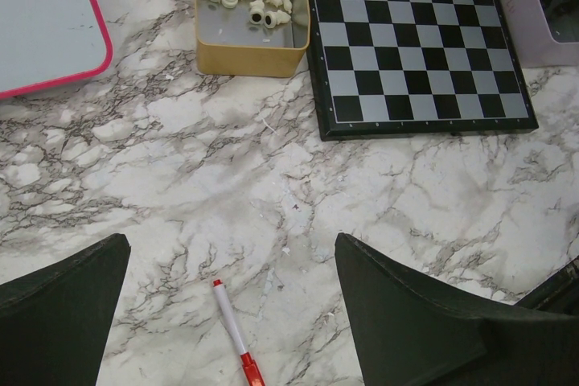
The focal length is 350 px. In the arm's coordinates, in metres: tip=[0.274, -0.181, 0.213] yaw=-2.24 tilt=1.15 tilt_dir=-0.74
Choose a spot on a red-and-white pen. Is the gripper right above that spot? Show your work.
Red-and-white pen: pixel (250, 367)
Spot straight below the gripper: (206, 272)
Gap right in the image ≈ 0.041 m
Gap up in the image ≈ -0.085 m
Image right, in the arm's axes = (cos(yaw), sin(yaw)) = (cos(-2.24), sin(-2.24)) = (-0.620, -0.784)
Image up, in the arm's axes = (-sin(yaw), cos(yaw)) = (0.784, -0.620)
Move = gap right · image right + gap up · image up = 0.041 · (-0.620, -0.784) + (-0.085) · (0.784, -0.620) = (-0.092, 0.021) m
Target = tip + move = (0.274, -0.181) + (-0.092, 0.021) = (0.182, -0.160) m
Distance to move = √((-0.092)² + 0.021²) = 0.094 m
Lined up (within 0.02 m)? 0.094 ≥ 0.02, so no
